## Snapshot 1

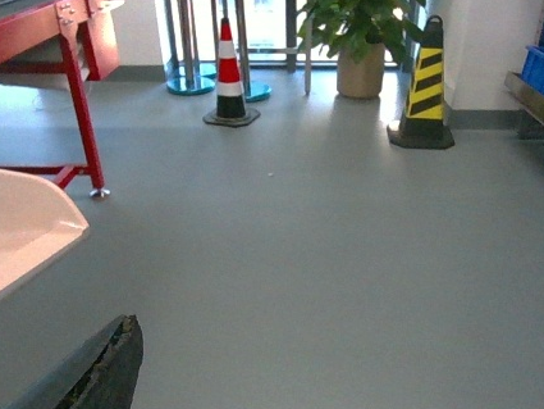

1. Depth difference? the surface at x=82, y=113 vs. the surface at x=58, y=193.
178cm
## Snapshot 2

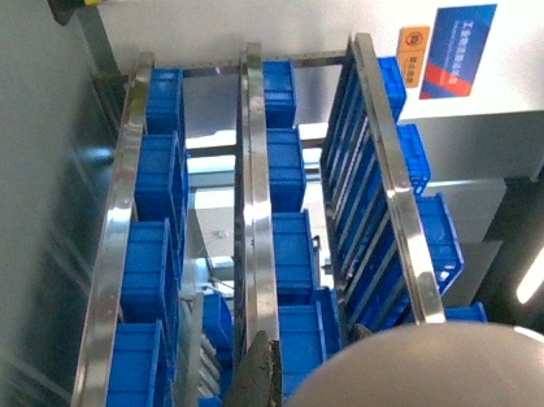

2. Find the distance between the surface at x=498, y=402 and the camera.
7cm
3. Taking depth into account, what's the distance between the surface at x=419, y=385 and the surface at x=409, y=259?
182cm
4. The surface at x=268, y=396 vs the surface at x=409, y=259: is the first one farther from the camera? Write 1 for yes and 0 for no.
0
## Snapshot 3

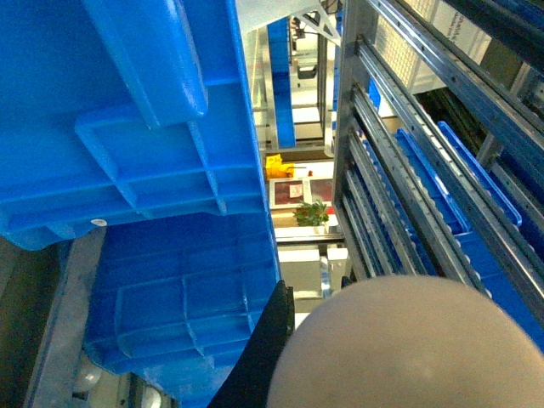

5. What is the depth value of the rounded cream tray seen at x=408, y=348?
7cm
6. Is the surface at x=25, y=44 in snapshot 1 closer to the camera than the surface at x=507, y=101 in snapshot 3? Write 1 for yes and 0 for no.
0
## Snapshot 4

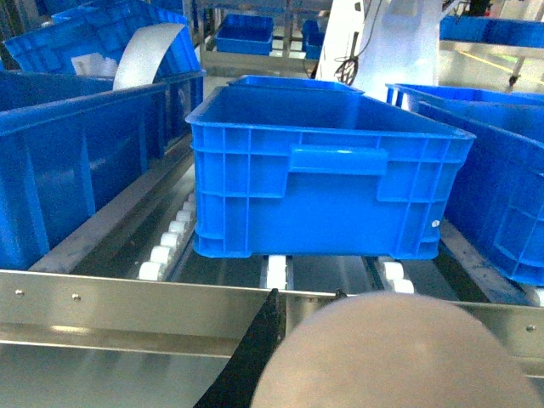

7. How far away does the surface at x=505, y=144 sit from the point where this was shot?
42cm
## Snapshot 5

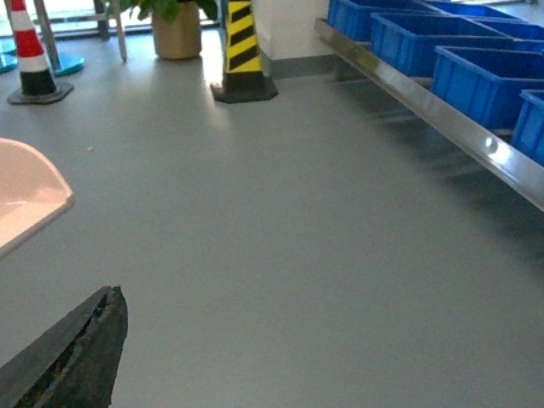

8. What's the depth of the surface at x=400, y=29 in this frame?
200cm
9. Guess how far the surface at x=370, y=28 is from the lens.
231cm
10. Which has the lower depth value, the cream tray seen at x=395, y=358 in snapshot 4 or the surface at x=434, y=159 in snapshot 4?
the cream tray seen at x=395, y=358 in snapshot 4
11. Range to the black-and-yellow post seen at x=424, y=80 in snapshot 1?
253cm
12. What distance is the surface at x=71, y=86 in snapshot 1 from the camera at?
204cm
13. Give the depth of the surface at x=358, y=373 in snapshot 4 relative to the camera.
7cm
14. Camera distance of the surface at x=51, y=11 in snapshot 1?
185cm
